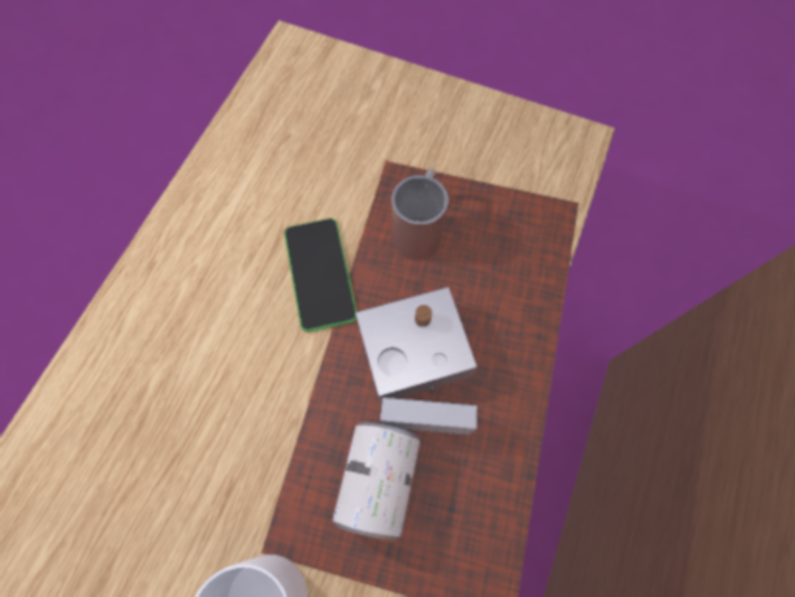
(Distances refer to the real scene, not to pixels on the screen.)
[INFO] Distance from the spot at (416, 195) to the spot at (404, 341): 195mm
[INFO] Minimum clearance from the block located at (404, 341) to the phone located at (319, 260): 10mm
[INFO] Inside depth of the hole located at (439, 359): 6mm
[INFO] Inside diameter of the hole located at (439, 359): 17mm
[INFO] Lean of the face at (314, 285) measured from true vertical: 90 deg
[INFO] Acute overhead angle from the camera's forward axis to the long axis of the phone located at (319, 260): 13 deg
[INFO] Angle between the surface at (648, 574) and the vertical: 0 deg
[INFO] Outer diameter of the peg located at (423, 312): 20mm
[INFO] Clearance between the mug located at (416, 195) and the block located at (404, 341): 68mm
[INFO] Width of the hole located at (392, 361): 35mm
